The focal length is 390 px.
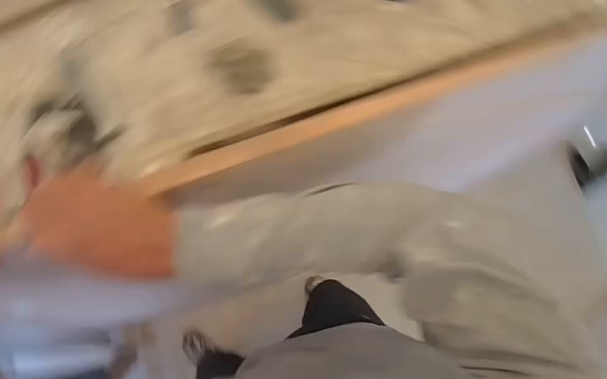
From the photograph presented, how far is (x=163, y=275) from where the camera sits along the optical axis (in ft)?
0.983

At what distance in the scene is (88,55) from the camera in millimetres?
670

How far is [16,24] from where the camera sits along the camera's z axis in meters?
0.649

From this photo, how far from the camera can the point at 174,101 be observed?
2.214 feet

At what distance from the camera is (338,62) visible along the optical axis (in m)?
0.737

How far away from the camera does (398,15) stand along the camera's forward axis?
79.0 cm

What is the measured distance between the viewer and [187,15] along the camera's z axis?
2.385 ft

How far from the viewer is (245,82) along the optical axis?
702 mm

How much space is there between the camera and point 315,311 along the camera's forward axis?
104.0 centimetres
